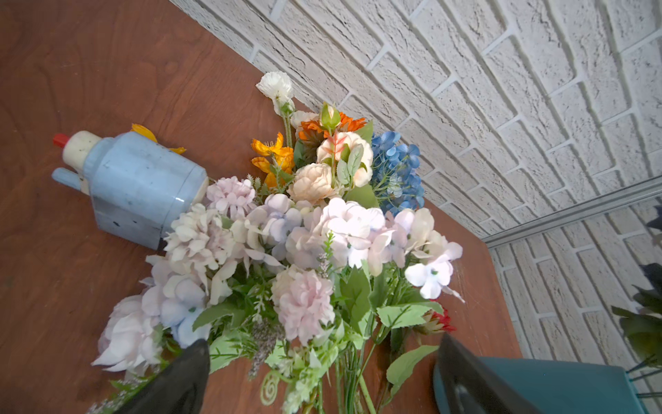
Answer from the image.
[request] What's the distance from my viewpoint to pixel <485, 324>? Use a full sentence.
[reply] In this image, the depth of pixel <485, 324> is roughly 57.8 cm.
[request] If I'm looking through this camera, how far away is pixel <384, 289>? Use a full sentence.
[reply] From the viewpoint of this photo, pixel <384, 289> is 20.3 cm away.
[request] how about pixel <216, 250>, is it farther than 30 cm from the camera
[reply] No
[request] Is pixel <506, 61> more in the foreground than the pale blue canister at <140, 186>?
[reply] No
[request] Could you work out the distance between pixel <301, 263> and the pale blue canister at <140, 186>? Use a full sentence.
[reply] The distance separating pixel <301, 263> and the pale blue canister at <140, 186> is roughly 12.3 cm.
